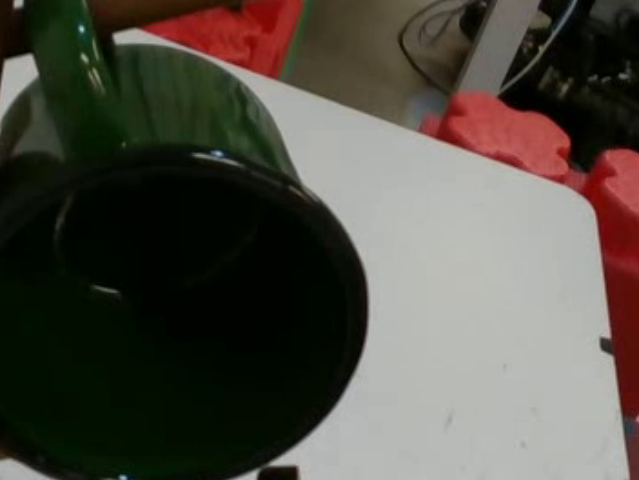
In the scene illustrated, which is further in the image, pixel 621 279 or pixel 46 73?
pixel 621 279

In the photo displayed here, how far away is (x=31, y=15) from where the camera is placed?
0.22m

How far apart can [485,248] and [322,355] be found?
1.665 ft

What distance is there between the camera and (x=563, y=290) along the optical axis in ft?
2.43

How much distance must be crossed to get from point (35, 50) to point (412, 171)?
0.60 metres

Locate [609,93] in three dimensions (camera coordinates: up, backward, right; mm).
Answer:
(277, -2104, 550)

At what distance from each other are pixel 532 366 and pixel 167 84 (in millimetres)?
457

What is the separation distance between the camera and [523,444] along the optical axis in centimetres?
60.5

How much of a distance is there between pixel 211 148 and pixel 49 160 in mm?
33

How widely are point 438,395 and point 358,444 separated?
0.07 m

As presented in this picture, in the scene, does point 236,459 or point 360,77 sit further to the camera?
point 360,77

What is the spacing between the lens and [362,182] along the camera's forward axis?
774 millimetres

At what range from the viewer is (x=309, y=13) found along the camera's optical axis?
7.453 feet

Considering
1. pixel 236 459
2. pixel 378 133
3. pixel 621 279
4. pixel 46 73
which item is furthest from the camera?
pixel 621 279

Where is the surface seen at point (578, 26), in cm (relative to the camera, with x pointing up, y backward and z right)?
(40.1, -209.6, 48.7)

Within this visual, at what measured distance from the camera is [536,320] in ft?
2.31

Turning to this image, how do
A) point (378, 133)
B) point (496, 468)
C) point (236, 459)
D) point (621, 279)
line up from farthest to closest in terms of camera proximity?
point (621, 279), point (378, 133), point (496, 468), point (236, 459)

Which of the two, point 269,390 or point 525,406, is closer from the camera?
point 269,390

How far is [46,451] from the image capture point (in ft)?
0.82

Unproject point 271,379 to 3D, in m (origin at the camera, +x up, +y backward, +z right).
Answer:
(-0.035, -0.276, -0.012)

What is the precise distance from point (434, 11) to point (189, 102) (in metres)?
2.30

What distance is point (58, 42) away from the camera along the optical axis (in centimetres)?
22.0

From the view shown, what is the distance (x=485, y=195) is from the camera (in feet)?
2.66
